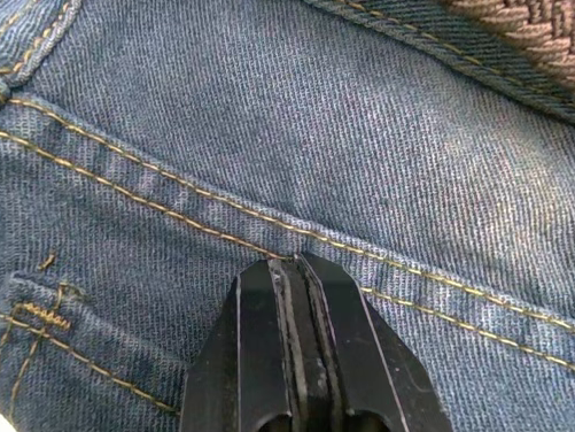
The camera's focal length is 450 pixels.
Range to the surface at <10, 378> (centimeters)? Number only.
8.6

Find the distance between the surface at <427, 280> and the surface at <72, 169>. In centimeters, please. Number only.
8.0

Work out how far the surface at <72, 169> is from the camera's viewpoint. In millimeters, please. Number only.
93

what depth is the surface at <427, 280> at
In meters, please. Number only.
0.098

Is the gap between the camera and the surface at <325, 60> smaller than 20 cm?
Yes.

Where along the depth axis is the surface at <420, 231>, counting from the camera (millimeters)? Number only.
100

